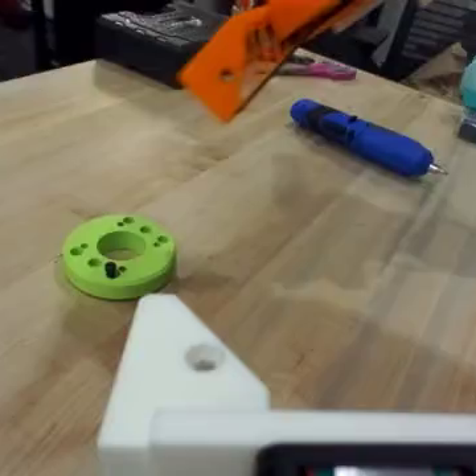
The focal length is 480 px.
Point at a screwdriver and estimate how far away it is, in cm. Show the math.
Position in the image: (374, 143)
Edge pixels: (291, 110), (446, 172)
Size in pixels = sqrt((446 - 291)^2 + (172 - 110)^2) = 167 px
Real size ≈ 22.6 cm
Depth = focal length * real size / size in pixels = 480 * 22.6 / 167 = 65.0 cm
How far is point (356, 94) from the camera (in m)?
0.845
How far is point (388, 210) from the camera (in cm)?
55.0
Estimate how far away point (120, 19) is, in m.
0.731
